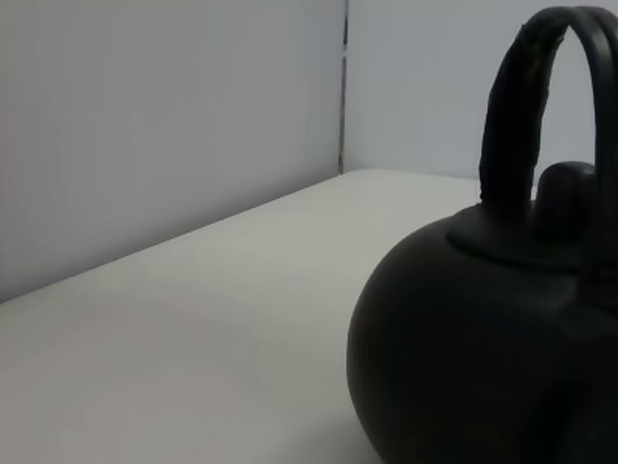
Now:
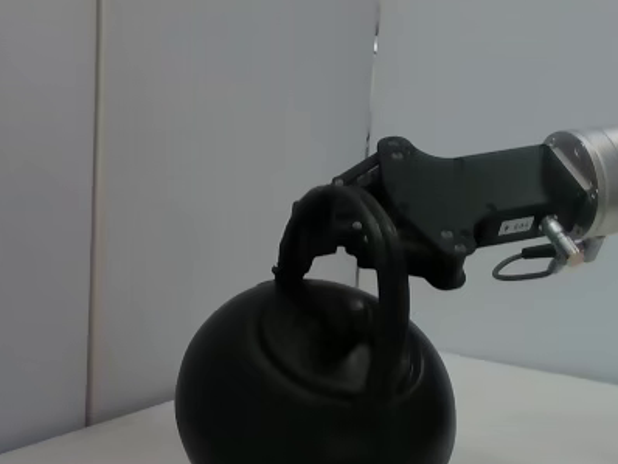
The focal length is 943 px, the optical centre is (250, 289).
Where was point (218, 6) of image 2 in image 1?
out of view
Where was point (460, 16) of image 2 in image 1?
out of view
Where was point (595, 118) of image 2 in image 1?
out of view
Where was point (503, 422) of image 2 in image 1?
hidden
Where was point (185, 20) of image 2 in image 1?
out of view
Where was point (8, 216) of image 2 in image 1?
out of view
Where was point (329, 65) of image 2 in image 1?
out of view
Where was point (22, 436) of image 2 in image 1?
out of view
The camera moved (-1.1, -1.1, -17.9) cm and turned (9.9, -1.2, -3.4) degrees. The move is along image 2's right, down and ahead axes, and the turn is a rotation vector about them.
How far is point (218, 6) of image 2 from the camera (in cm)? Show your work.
In image 1: out of view, so can't triangulate
Depth ≈ 72.7 cm
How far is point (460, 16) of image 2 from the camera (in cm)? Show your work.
In image 1: out of view, so can't triangulate
Depth ≈ 90.6 cm
